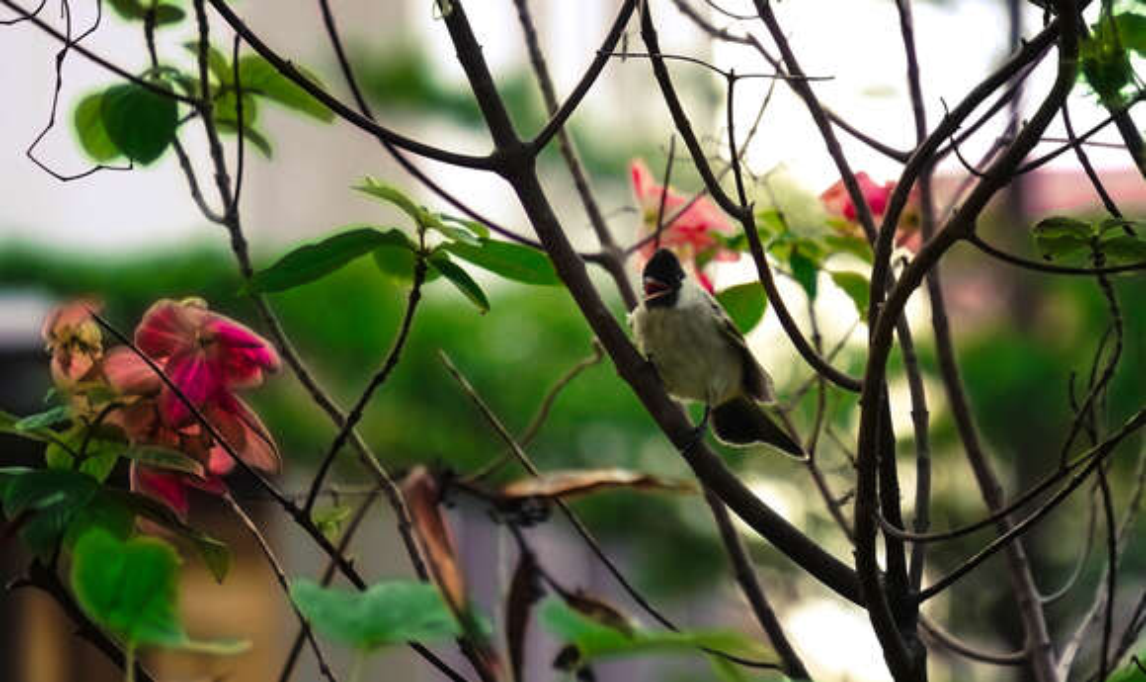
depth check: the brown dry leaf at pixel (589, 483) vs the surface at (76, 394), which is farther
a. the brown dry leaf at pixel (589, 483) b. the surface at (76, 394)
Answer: b. the surface at (76, 394)
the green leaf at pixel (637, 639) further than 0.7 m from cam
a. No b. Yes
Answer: b. Yes
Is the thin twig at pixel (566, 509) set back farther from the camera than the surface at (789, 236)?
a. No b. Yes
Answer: a. No
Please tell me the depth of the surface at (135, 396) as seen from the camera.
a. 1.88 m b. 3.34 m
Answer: a. 1.88 m
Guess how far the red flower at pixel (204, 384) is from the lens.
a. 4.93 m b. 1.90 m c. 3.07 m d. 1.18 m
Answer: b. 1.90 m
